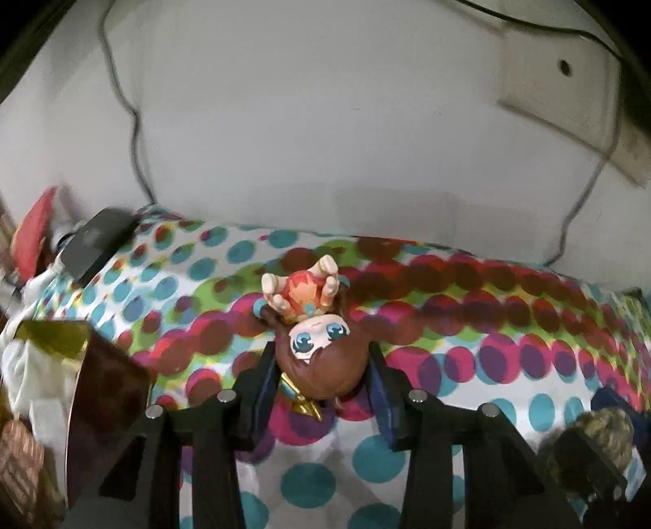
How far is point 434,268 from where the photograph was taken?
0.162 m

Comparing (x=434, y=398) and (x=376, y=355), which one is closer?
(x=434, y=398)

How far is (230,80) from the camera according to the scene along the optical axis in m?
0.118

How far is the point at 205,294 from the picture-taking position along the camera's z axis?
164mm

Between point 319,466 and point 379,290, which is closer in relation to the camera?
point 319,466

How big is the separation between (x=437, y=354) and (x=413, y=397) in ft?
0.190

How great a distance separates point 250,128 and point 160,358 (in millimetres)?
166

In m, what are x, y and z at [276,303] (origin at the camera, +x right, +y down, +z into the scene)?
(-0.019, 0.010, 0.107)

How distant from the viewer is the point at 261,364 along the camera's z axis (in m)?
0.096

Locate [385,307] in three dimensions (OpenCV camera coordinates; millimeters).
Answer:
(38, 16, 146)

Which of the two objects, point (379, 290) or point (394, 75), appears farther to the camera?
point (379, 290)

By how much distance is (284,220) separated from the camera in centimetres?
20.2

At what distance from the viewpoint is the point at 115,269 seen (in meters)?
0.188

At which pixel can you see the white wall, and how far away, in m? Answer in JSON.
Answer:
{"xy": [325, 122], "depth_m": 0.132}

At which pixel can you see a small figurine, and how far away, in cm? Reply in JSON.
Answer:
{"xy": [311, 325], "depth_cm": 10.3}

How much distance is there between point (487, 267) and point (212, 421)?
193 millimetres

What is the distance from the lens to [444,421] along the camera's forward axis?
0.061 metres

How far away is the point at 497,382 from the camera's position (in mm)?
105

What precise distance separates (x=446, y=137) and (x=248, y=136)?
13.2cm
